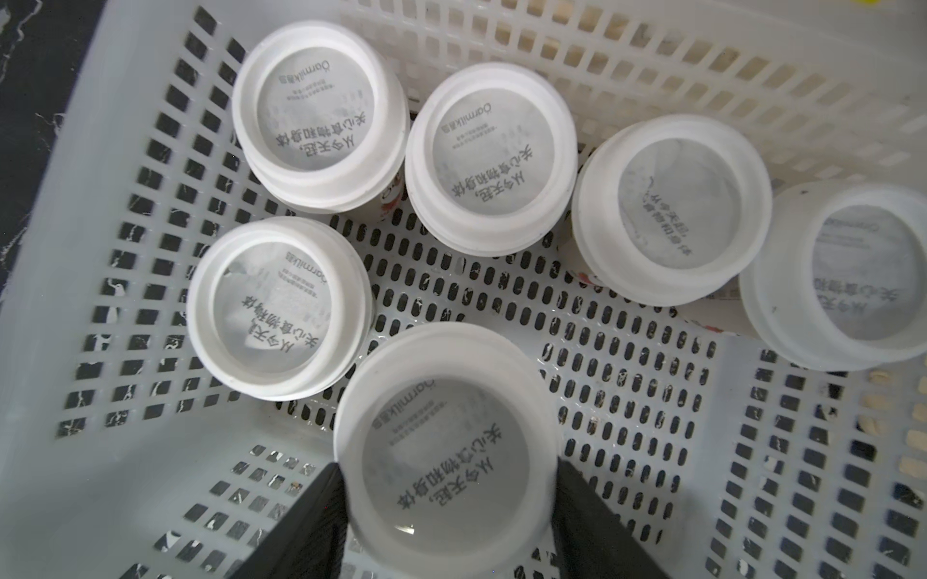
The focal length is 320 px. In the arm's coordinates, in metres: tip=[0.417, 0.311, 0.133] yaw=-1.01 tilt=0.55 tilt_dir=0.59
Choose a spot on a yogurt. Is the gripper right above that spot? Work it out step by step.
Yogurt: pixel (446, 440)
Where the gripper would land: (451, 478)
Gap right in the picture ≈ -0.002 m
Gap up in the picture ≈ 0.014 m
Picture right, in the arm's axes = (cos(yaw), sin(yaw)) = (cos(-1.01), sin(-1.01)) = (0.532, -0.847)
Picture up, in the arm's axes = (-sin(yaw), cos(yaw)) = (0.847, 0.532)
Move = gap right × picture right + gap up × picture up = -0.002 × (0.532, -0.847) + 0.014 × (0.847, 0.532) = (0.011, 0.009) m
Target = tip + move = (0.417, 0.311) + (0.011, 0.009) = (0.428, 0.320) m
Distance to move = √(0.011² + 0.009²) = 0.014 m
Lined up (within 0.02 m)? 0.014 < 0.02, so yes
